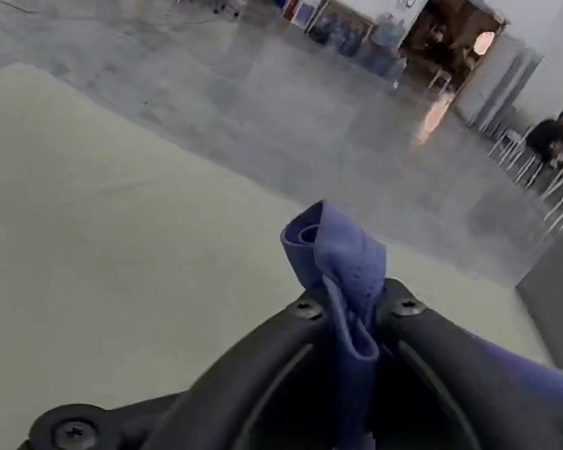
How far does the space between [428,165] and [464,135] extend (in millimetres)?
2253

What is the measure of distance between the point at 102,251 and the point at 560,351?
4.373ft

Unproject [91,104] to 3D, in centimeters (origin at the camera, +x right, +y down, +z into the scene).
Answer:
(-60.0, -32.9, 105.2)

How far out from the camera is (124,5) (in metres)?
3.03

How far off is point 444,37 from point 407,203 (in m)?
5.48

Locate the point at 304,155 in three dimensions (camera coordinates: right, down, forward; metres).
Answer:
(0.159, -0.477, 2.601)

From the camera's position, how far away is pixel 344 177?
8.607 feet

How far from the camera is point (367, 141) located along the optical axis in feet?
10.95

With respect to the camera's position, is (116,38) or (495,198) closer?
(116,38)

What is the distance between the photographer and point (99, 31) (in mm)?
2458

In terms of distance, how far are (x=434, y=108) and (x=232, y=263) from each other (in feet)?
19.34

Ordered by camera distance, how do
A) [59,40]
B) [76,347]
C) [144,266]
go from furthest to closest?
[59,40] → [144,266] → [76,347]

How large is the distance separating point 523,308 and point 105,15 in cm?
349.5

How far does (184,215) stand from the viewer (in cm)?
93.9

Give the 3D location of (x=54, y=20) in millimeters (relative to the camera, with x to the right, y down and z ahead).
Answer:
(-1760, -1338, 2235)

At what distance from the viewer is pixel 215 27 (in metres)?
3.75

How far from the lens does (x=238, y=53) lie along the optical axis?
349.5cm

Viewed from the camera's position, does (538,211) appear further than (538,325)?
Yes

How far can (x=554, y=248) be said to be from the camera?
1.17m

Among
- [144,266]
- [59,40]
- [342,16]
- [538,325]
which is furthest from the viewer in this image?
[342,16]

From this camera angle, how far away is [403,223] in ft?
8.26

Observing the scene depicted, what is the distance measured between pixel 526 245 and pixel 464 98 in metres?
4.03

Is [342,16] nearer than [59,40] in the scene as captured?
No
